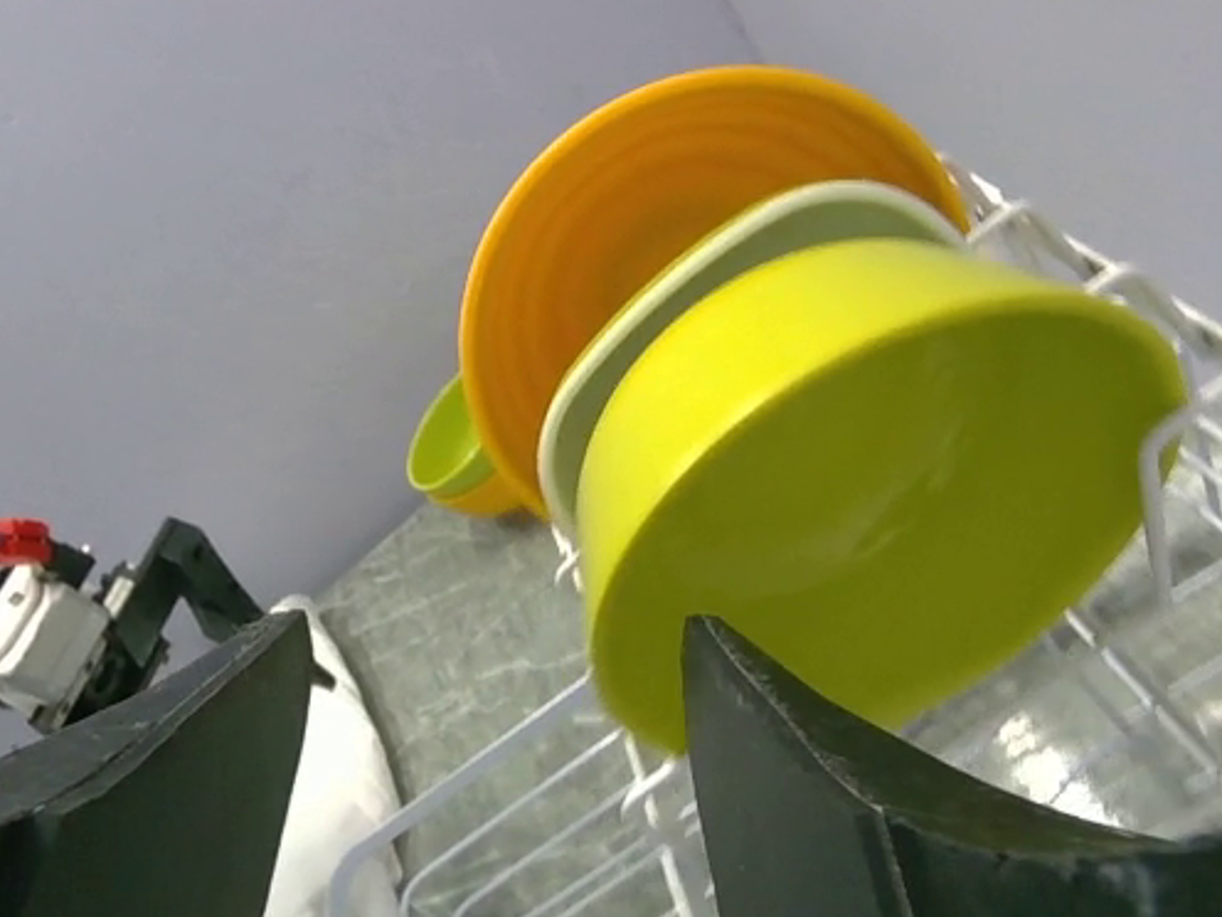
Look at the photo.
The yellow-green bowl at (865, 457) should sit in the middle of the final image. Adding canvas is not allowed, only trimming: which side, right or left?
left
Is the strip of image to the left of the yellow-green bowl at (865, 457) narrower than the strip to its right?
no
